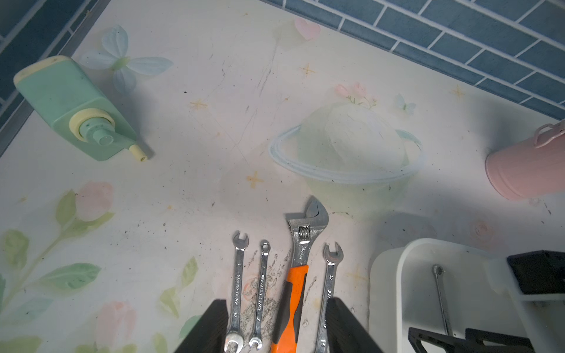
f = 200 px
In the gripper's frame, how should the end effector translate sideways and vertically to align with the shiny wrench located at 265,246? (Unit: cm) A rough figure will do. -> left by 1, then down by 9
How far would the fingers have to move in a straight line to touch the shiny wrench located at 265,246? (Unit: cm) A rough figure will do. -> 16
